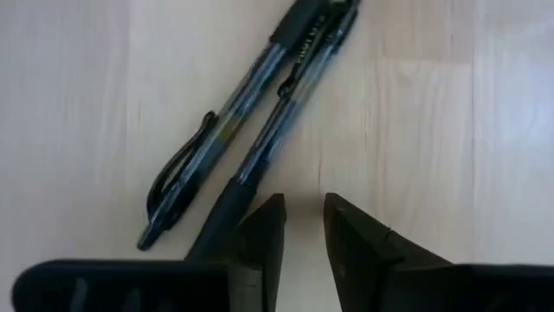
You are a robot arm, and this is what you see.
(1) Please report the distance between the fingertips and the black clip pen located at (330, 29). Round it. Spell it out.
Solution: Three inches
